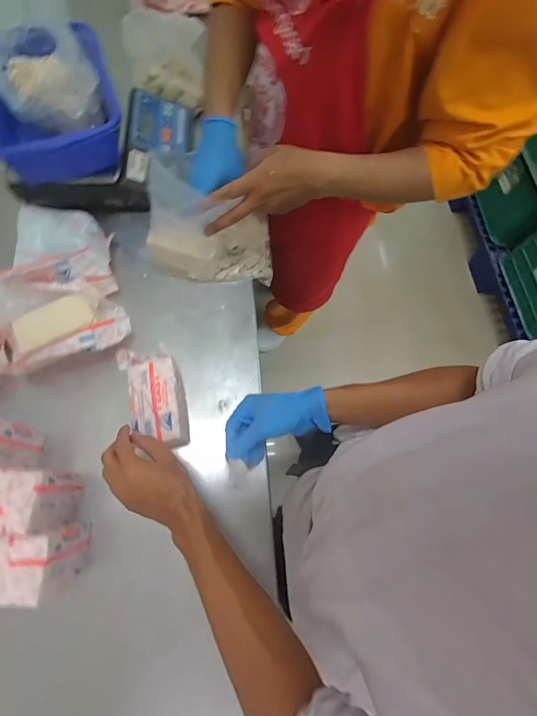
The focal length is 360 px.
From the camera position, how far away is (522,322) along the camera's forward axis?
5.028 ft

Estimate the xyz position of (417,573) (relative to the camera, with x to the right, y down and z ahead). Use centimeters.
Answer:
(9.9, 14.3, 25.4)

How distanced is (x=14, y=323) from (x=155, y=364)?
24.8cm

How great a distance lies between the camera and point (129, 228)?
68.5 centimetres

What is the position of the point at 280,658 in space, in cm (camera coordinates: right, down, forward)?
(1.0, 27.2, 34.5)

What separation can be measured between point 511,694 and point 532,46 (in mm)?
568

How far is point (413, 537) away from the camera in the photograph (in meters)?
0.276

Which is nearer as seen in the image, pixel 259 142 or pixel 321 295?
pixel 259 142

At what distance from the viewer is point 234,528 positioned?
0.546 metres

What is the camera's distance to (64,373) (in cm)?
62.3

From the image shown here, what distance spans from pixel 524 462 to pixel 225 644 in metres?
0.319

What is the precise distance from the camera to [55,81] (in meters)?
0.549

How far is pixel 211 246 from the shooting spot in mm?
591

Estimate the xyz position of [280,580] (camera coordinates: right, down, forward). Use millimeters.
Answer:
(15, 304, 514)

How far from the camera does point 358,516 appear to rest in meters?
0.362

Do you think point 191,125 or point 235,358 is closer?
point 235,358

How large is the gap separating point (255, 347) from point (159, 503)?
0.300 metres

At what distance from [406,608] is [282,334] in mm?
1238

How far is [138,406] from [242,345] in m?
0.209

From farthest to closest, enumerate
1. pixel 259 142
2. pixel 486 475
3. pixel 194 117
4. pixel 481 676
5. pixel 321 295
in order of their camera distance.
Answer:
pixel 321 295 → pixel 194 117 → pixel 259 142 → pixel 486 475 → pixel 481 676

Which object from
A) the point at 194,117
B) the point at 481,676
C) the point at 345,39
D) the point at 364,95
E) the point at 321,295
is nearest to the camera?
the point at 481,676

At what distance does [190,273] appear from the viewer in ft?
2.115

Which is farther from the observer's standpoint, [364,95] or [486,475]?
[364,95]
